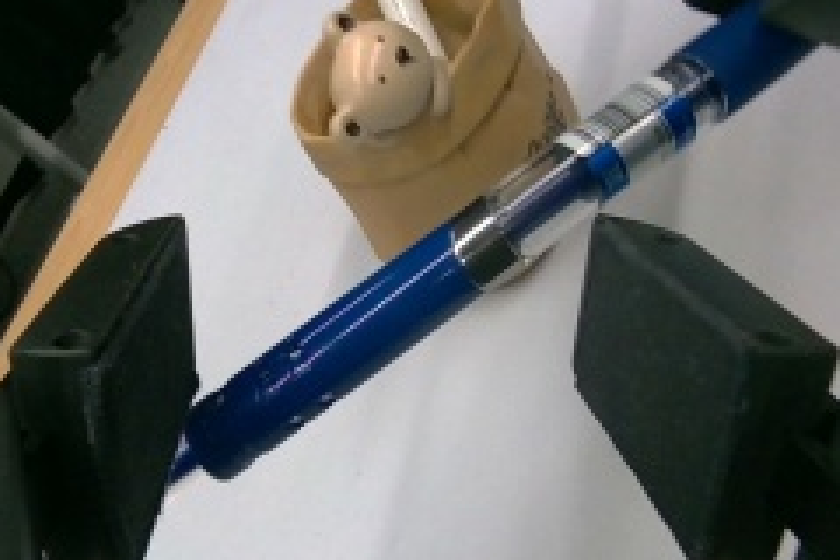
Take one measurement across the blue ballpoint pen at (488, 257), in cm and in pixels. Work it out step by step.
Real size: about 1.0 cm
Endpoints: (460, 218), (505, 280)
Size in pixels = sqrt((505 - 460)^2 + (280 - 218)^2) = 77 px
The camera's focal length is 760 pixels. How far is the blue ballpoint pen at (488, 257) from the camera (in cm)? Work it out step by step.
Distance from the camera = focal length * real size / size in pixels = 760 * 1.0 / 77 = 9.9 cm
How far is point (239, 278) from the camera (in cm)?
34.5
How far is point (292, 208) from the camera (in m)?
0.349
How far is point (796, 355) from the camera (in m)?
0.069
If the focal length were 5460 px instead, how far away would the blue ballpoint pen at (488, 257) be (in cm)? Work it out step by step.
Distance from the camera = focal length * real size / size in pixels = 5460 * 1.0 / 77 = 70.9 cm
